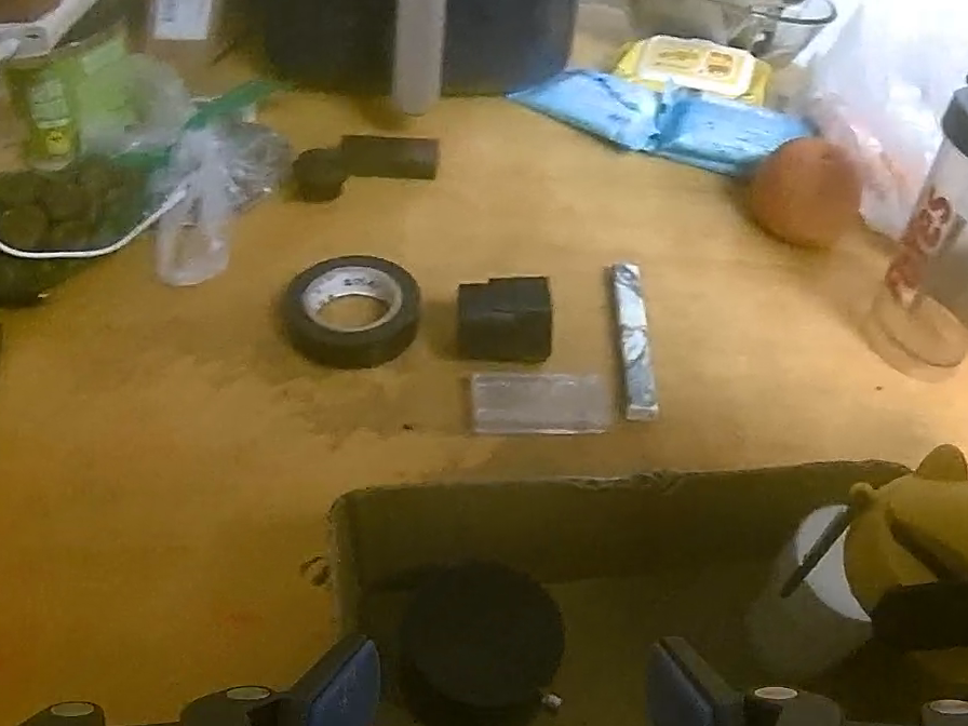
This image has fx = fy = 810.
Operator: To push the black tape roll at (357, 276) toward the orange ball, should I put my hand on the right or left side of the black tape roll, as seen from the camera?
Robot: left
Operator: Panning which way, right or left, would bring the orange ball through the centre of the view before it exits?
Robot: right
